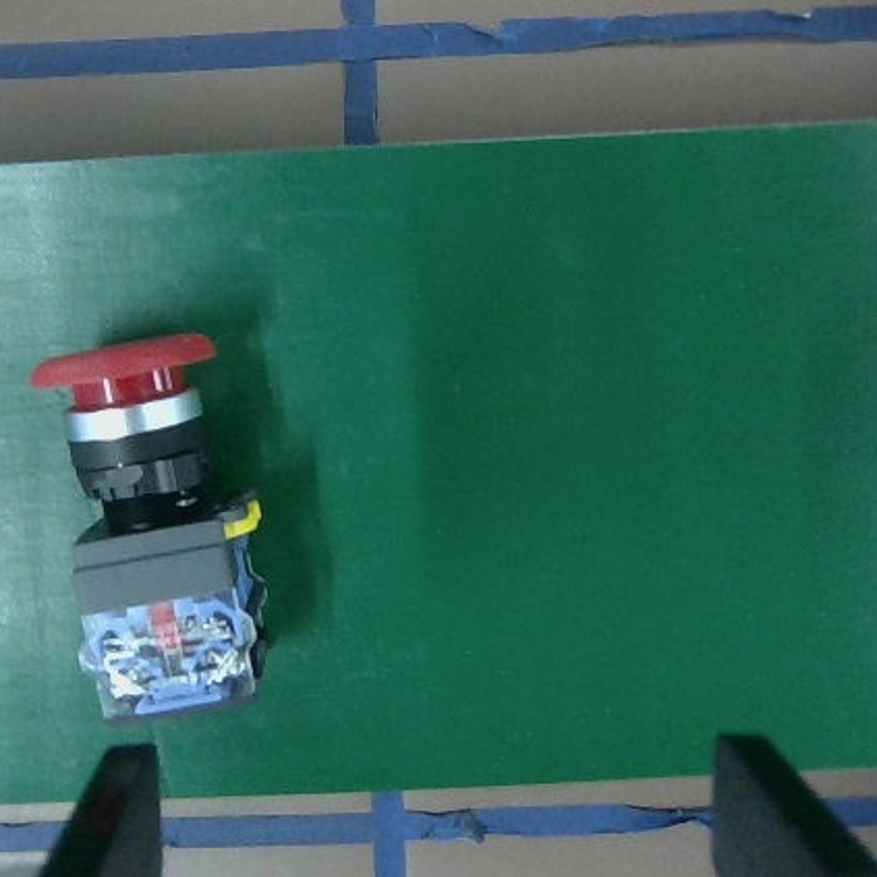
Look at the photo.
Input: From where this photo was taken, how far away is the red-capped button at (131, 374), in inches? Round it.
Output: 8 inches
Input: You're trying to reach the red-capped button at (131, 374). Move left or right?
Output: Left
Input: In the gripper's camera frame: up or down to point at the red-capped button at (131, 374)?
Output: Up
